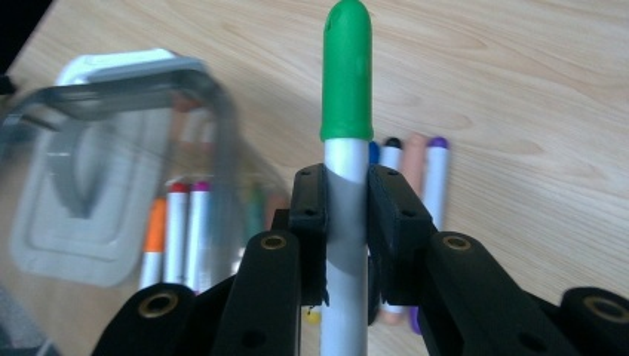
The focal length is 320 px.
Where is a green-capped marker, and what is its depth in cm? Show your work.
Pixel: (344, 89)
Opposite edges: (324, 70), (371, 70)
Apparent size = 371 - 324 = 47 px
Actual size ≈ 1.5 cm
Distance = focal length · actual size / apparent size = 320 · 1.5 / 47 = 10.2 cm
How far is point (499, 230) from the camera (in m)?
0.220
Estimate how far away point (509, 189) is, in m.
0.224
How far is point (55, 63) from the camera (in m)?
0.396
